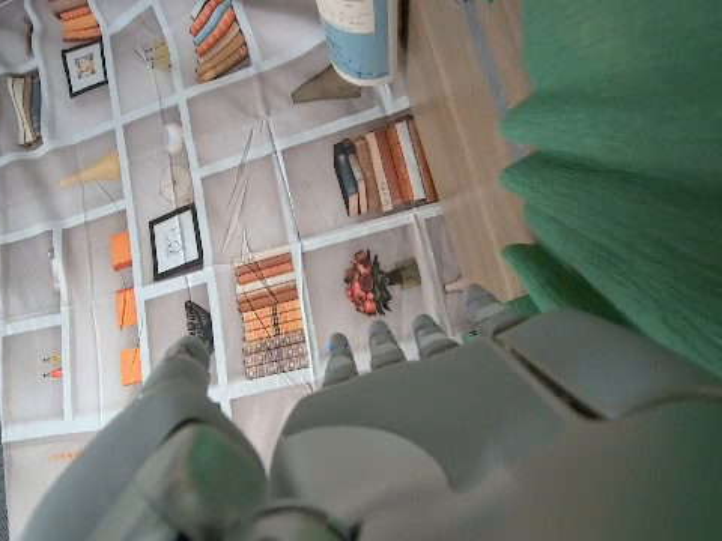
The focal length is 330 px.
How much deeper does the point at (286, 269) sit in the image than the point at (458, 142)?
168 mm
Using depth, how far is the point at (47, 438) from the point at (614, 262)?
805 mm
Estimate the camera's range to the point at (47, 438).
530 mm
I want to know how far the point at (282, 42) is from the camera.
604 mm
